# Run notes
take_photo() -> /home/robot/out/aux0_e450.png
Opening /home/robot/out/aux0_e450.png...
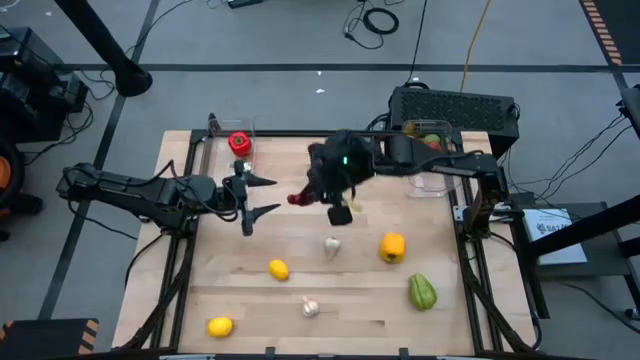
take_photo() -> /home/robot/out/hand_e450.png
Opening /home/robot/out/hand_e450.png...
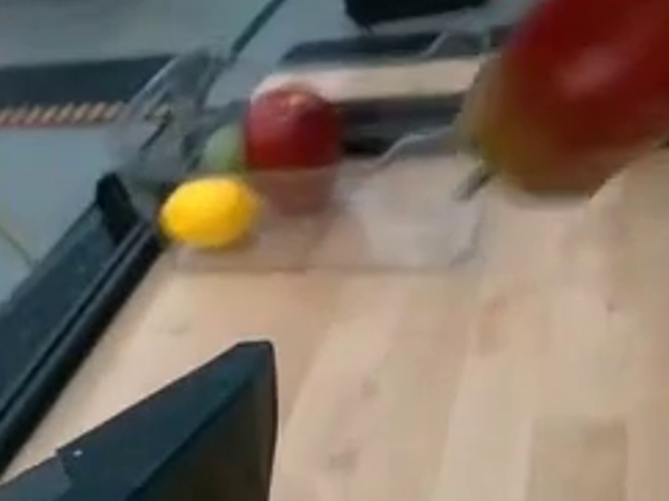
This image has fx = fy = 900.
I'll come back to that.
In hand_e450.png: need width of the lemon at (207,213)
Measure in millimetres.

About 51 millimeters.

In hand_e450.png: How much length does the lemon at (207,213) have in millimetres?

About 72 millimeters.

